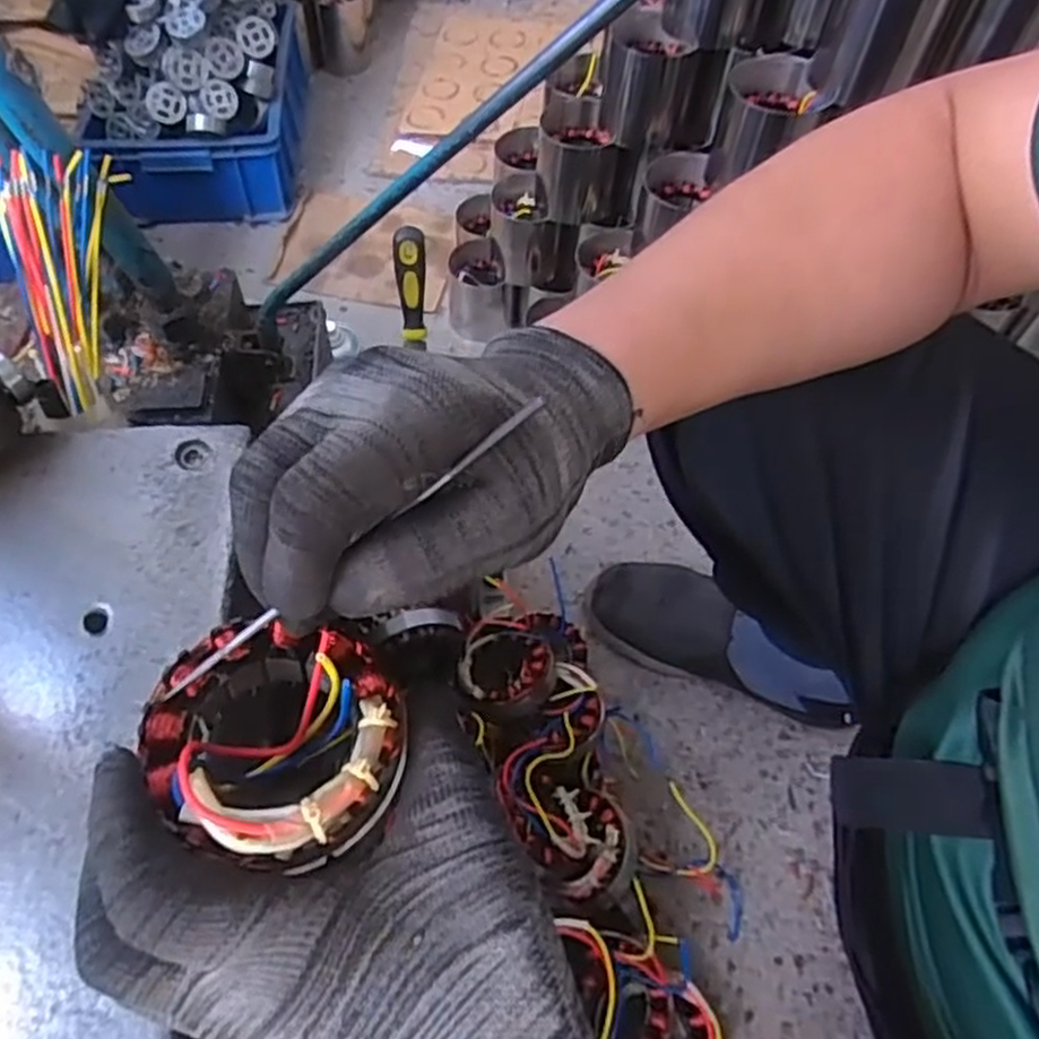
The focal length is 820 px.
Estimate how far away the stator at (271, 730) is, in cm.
27.1
